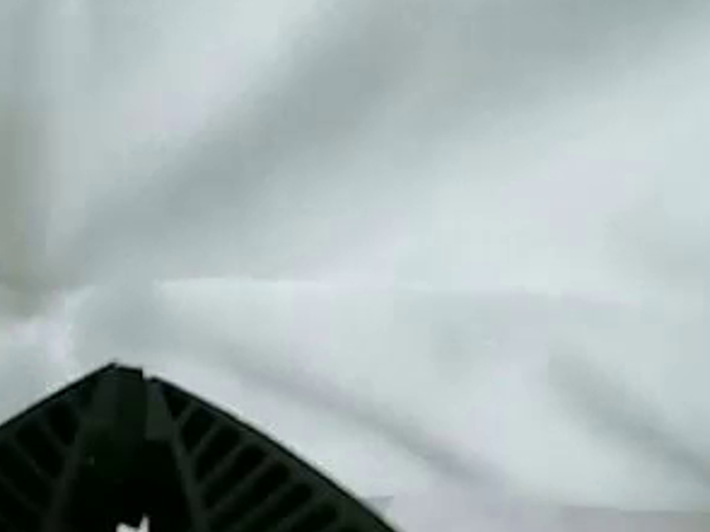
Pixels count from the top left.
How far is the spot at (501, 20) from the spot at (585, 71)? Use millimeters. Roughly 14 millimeters.
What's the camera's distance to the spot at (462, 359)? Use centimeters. Around 16.9 centimeters.
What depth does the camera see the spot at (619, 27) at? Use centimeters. Looks like 15.3 centimeters.
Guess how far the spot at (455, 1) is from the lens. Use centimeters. Maybe 14.8 centimeters.
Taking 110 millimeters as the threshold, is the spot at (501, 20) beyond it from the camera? Yes
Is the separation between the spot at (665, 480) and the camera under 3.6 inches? No
